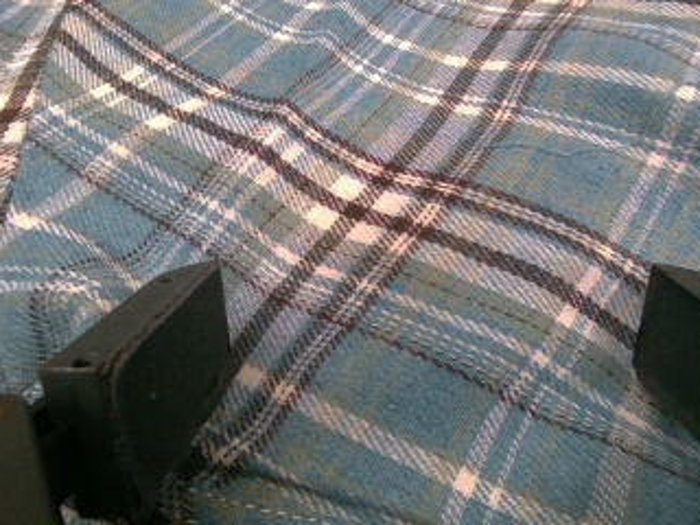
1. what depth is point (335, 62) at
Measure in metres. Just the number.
0.133
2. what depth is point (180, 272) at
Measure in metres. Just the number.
0.085
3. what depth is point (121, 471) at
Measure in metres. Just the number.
0.063
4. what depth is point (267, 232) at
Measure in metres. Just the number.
0.108
